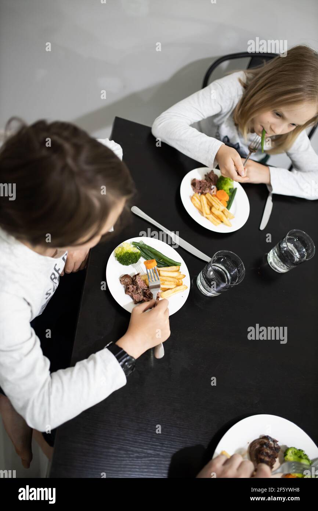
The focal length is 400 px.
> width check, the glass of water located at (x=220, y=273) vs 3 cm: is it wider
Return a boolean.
True
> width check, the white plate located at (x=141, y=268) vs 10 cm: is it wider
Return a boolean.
True
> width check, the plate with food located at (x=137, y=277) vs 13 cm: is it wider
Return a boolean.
True
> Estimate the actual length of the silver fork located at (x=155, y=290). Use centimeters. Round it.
19
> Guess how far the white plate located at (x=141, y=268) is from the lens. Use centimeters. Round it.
88
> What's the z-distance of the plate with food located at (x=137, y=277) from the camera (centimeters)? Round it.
85
